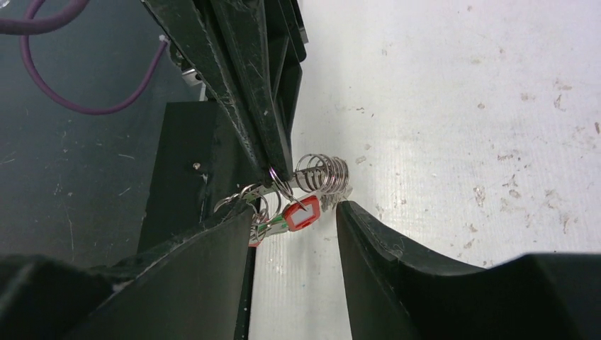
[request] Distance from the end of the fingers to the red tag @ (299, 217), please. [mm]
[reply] 11 mm.
